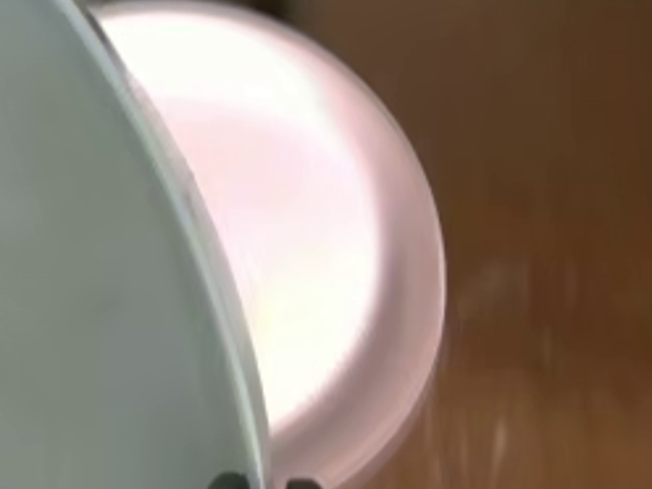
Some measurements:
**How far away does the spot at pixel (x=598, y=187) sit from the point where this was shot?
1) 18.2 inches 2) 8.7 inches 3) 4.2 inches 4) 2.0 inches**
1

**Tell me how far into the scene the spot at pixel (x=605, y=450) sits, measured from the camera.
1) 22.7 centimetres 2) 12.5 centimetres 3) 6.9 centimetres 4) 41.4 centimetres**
4

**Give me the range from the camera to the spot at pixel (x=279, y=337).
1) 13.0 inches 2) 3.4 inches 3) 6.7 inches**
1

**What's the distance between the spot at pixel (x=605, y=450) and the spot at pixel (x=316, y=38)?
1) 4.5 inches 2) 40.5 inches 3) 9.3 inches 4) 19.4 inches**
3

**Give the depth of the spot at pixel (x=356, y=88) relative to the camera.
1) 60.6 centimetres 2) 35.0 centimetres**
2

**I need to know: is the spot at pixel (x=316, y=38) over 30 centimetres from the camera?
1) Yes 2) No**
1

